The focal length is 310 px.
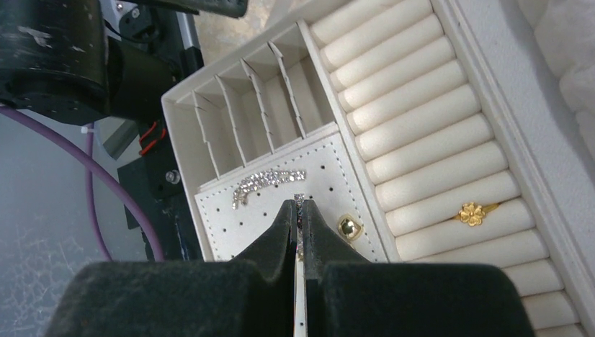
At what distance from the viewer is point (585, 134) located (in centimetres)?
11.0

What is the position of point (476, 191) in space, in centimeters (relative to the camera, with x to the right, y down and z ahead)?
(8.1, 1.1, 13.9)

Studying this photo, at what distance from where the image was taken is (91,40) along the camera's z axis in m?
0.201

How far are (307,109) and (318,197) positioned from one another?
5.8 cm

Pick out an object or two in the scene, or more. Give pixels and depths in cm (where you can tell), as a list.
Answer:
- gold stud (348, 227): 15.6 cm
- gold flower ring (470, 213)

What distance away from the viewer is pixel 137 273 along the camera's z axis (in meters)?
0.033

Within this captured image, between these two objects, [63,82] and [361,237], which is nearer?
[361,237]

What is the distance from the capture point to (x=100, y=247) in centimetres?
33.5

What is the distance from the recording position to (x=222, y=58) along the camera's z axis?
0.596 ft

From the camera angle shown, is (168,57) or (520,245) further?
(168,57)

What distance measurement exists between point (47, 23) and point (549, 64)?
25.4cm

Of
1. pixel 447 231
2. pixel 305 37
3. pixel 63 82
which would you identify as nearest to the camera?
pixel 447 231

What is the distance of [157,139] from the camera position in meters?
0.302

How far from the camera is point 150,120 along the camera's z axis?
290mm

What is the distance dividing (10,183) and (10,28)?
34.9 cm

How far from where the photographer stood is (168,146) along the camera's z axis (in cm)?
29.6

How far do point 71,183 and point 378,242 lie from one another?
37.2 cm

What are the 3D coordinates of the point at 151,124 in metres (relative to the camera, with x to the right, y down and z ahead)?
(-0.139, -0.042, 0.301)
